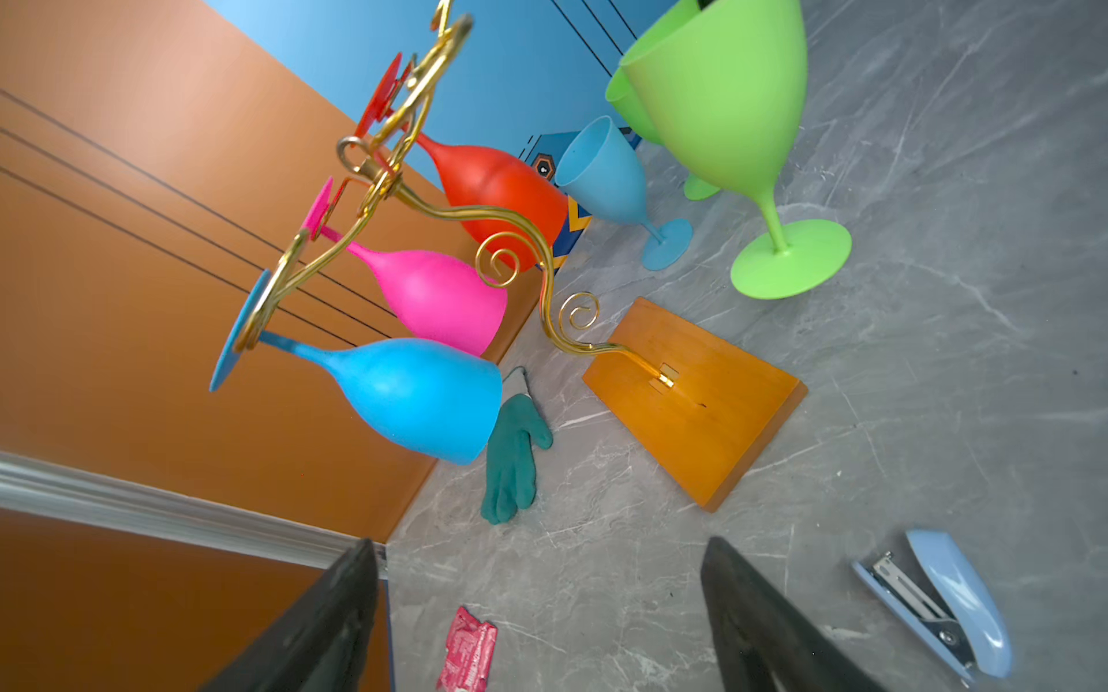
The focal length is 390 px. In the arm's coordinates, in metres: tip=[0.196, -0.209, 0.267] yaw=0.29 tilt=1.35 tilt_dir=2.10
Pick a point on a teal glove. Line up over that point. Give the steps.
Teal glove: pixel (521, 426)
Going straight down, the gripper lands at: (855, 669)
Error right in the picture ≈ -0.271 m
Error up in the picture ≈ 0.270 m
Picture right, in the arm's axes = (cos(yaw), sin(yaw)) = (cos(0.29), sin(0.29)) = (0.958, 0.286)
Picture up, in the arm's axes = (-sin(yaw), cos(yaw)) = (-0.286, 0.958)
Move = error right · picture right + error up · picture up = -0.271 · (0.958, 0.286) + 0.270 · (-0.286, 0.958) = (-0.337, 0.181) m
Goal = tip + move = (0.196, -0.209) + (-0.337, 0.181) = (-0.141, -0.028) m
Length of the move = √((-0.337)² + 0.181²) = 0.383 m
Lined up to begin with (within 0.02 m)? 0.383 ≥ 0.02, so no
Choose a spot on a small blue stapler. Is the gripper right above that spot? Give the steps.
Small blue stapler: pixel (964, 632)
Going straight down, the gripper lands at: (855, 669)
Error right in the picture ≈ 0.057 m
Error up in the picture ≈ 0.006 m
Picture right, in the arm's axes = (cos(yaw), sin(yaw)) = (cos(0.29), sin(0.29)) = (0.958, 0.286)
Picture up, in the arm's axes = (-sin(yaw), cos(yaw)) = (-0.286, 0.958)
Move = error right · picture right + error up · picture up = 0.057 · (0.958, 0.286) + 0.006 · (-0.286, 0.958) = (0.053, 0.022) m
Goal = tip + move = (0.196, -0.209) + (0.053, 0.022) = (0.249, -0.187) m
Length of the move = √(0.053² + 0.022²) = 0.057 m
Lined up (within 0.02 m)? 0.057 ≥ 0.02, so no
